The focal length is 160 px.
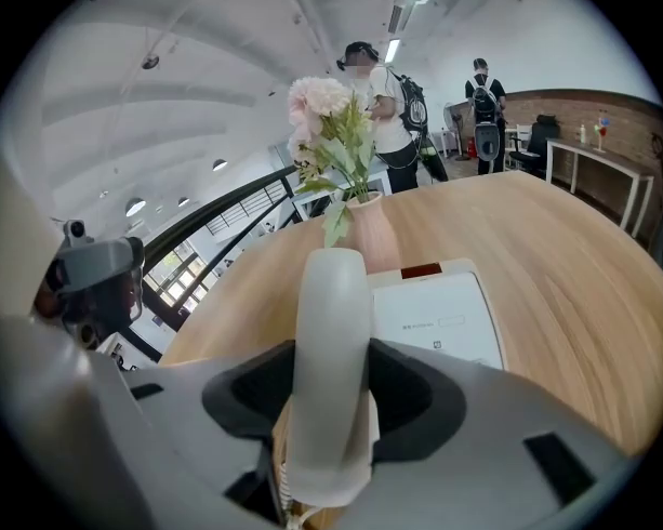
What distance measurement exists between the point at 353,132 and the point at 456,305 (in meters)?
0.213

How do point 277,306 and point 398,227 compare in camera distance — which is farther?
point 398,227

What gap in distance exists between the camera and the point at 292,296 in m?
0.313

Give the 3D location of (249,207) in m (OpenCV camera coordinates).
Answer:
(-3.415, -2.391, 6.123)

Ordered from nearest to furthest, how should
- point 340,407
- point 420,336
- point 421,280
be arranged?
point 340,407, point 420,336, point 421,280

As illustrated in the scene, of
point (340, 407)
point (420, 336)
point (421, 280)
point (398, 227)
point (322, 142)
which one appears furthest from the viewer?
point (398, 227)

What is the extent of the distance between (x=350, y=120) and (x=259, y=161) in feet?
22.036

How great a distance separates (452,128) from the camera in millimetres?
3076

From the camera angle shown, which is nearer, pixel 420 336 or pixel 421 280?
pixel 420 336

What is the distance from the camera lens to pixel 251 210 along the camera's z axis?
20.280 feet

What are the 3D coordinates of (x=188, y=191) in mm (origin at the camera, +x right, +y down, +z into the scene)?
(-6050, -3055, 5216)

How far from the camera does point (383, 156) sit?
103.7 centimetres

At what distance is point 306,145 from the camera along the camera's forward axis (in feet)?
0.628

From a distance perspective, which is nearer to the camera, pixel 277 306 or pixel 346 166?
pixel 346 166

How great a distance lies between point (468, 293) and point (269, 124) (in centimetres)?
662.9

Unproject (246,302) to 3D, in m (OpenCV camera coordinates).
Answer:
(-0.206, 0.091, 0.362)

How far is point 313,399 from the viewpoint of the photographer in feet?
0.260

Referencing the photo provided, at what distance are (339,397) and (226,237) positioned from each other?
850.4 cm

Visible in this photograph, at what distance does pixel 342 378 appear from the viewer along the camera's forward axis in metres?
0.083

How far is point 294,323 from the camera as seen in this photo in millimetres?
255

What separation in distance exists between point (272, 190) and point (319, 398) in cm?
682.0

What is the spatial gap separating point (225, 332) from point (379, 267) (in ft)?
1.104

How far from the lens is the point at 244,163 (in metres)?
5.039
